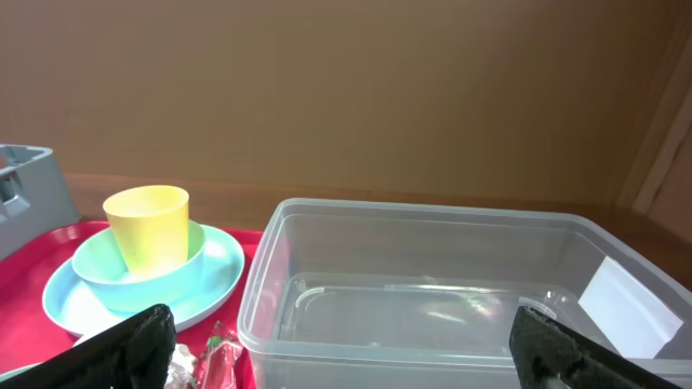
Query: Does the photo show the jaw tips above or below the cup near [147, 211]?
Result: below
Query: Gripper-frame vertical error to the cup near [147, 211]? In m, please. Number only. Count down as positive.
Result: 0.087
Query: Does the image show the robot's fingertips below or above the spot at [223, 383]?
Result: above
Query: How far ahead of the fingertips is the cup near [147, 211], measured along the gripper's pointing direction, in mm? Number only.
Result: 231
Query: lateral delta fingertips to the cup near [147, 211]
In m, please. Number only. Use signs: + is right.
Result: -0.193
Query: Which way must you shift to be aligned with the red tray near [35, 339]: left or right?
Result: left
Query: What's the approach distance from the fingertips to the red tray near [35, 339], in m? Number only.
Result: 0.145
